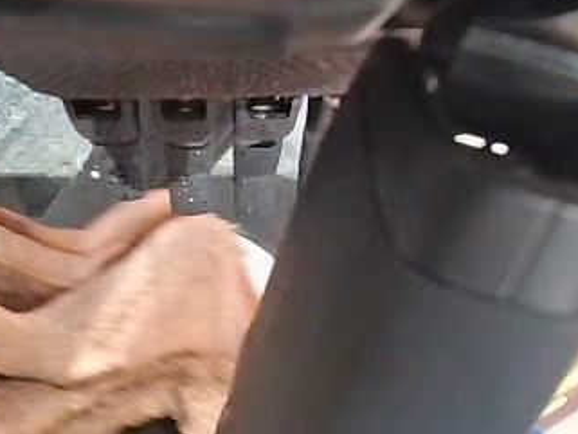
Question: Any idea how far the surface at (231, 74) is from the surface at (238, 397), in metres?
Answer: 0.047 m

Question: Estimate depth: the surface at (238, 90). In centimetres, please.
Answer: 8.4 cm

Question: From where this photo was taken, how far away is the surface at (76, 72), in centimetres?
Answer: 7.4 cm

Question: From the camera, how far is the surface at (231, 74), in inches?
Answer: 3.0 in

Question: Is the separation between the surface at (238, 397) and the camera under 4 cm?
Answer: no

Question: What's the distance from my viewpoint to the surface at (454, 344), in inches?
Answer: 2.4 in

